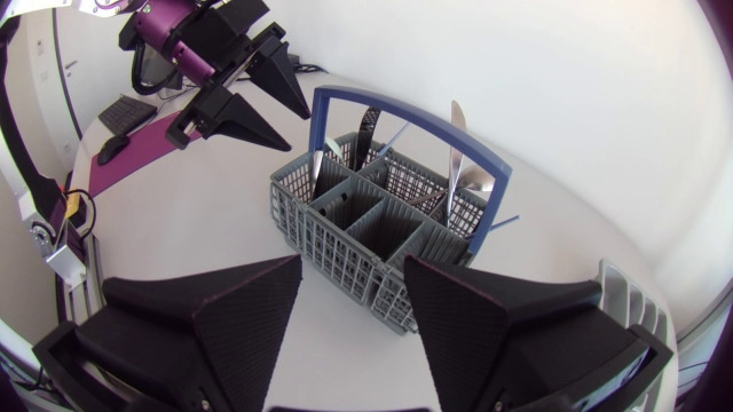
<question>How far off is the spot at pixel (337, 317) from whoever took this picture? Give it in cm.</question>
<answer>28.4</answer>
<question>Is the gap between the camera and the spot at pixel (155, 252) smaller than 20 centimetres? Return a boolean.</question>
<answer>False</answer>
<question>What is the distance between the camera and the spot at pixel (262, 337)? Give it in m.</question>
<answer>0.073</answer>
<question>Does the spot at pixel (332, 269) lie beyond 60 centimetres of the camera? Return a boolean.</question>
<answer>False</answer>
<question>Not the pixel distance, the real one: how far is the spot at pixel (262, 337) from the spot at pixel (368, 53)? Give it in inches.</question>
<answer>35.0</answer>
